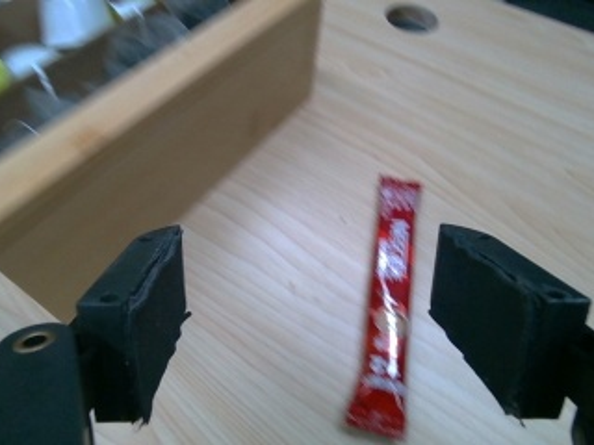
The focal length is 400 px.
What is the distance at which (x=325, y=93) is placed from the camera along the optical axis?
0.317 m

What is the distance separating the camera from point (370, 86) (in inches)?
12.83

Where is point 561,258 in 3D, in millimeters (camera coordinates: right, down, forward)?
(159, 22, 251)

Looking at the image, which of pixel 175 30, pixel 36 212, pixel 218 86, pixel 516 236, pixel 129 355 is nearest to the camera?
pixel 129 355

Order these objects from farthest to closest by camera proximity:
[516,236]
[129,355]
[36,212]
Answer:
[516,236] → [36,212] → [129,355]

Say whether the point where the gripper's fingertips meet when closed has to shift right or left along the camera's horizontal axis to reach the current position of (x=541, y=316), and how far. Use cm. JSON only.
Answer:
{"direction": "right", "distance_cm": 3.8}

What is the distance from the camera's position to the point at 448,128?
12.02 inches

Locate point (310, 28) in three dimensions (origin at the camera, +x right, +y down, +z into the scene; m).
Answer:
(0.009, -0.126, 0.261)

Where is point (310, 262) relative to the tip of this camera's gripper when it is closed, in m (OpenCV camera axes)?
(0.005, 0.017, 0.123)

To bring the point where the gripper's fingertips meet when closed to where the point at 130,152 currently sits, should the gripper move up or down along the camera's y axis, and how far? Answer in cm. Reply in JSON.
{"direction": "up", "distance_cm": 3.8}

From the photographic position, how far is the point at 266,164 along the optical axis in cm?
27.3

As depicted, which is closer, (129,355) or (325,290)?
(129,355)

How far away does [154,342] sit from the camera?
75mm

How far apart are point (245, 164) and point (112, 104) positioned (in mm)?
112

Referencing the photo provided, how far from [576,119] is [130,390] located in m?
0.369

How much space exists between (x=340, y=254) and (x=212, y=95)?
11.4 cm

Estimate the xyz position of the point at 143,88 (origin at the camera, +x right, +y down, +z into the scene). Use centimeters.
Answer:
(-6.9, -6.1, 17.9)

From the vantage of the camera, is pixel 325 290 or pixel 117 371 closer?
pixel 117 371

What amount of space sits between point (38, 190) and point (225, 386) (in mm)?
122

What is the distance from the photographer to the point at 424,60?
351 mm

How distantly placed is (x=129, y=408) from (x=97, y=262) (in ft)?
0.490

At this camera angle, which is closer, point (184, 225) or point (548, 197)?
point (184, 225)

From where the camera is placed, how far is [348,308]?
8.75 inches

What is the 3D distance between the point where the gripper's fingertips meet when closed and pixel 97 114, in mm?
116

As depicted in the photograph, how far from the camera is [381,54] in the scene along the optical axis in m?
0.351

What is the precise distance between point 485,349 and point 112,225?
171 mm

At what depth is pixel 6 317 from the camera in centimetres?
20.0
